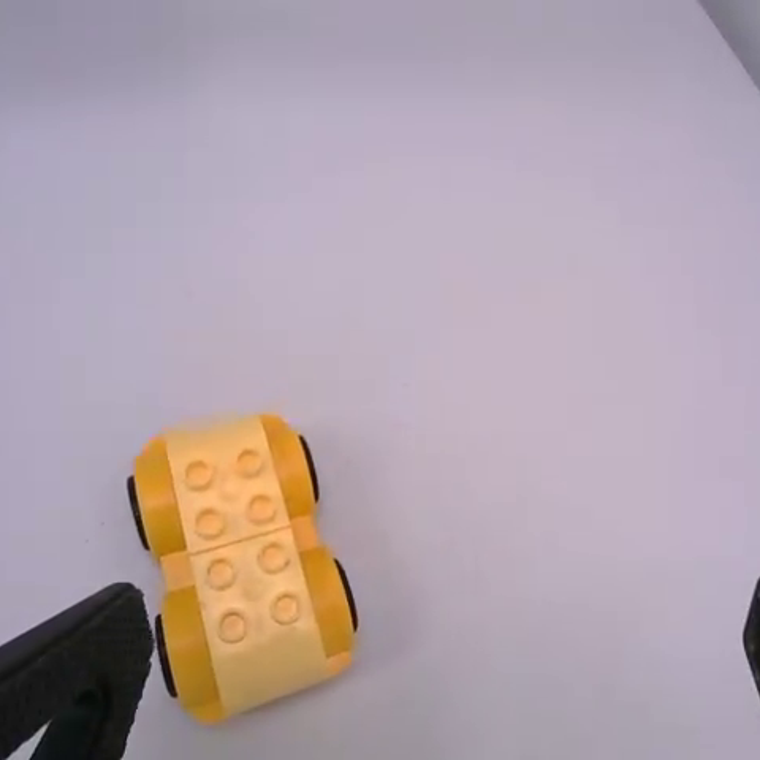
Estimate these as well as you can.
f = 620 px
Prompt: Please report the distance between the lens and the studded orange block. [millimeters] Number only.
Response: 184

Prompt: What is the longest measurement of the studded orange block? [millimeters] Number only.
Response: 88

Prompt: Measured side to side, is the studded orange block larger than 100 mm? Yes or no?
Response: No

